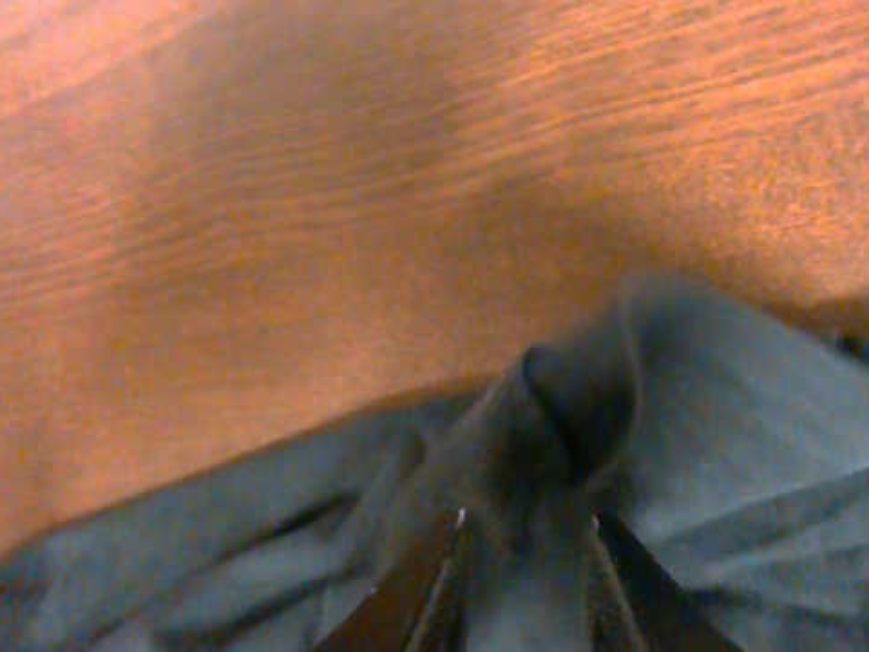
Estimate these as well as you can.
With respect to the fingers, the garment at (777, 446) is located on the right.
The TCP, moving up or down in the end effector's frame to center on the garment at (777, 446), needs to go 20 mm down.
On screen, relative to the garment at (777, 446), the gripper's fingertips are lower.
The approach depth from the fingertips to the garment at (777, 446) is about 53 mm.
